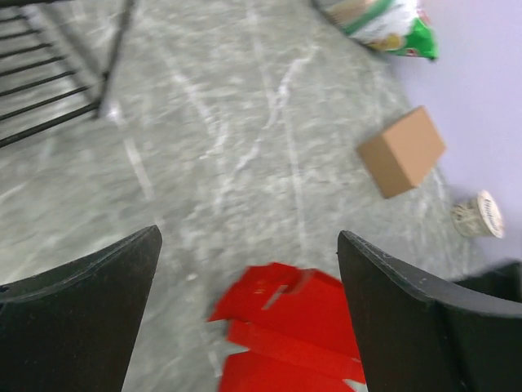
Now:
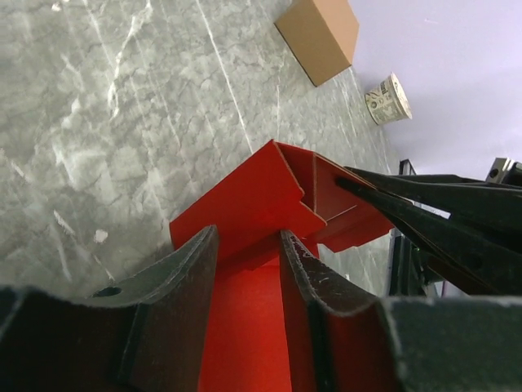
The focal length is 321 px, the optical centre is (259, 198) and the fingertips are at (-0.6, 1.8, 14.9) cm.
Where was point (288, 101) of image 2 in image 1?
[350, 210]
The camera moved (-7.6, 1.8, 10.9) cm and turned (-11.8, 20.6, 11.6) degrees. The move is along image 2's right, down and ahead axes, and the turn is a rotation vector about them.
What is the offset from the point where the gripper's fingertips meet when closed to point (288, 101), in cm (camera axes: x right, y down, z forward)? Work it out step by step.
Same point in image 1: (350, 210)
Lens distortion: small
Without the rotation = (350, 210) rotated by (11.8, -20.6, -11.6) degrees = (227, 137)
Parallax in x = 227 - 288 = -61 px
Pixels from centre = 227 - 259 = -32 px
Depth = (focal length * move right - pixels from centre * move ahead) / parallax = (321 * (-7.6) - (-32) * 10.9) / (-61) = (-2439.6 - (-348.8)) / (-61) = -2090.8 / (-61) = 34.3 cm
Right of the camera = (x - centre x) * depth / focal length = (288 - 259) * 34.3 / 321 = 3.1 cm
Down from the camera = (y - centre y) * depth / focal length = (101 - 198) * 34.3 / 321 = -10.4 cm
Offset = (right, down, depth) - fingertips = (3.1, -10.4, 34.3) - (-0.6, 1.8, 14.9) = (3.7, -12.2, 19.4) cm
If I closed now, would that point be between the fingertips? no
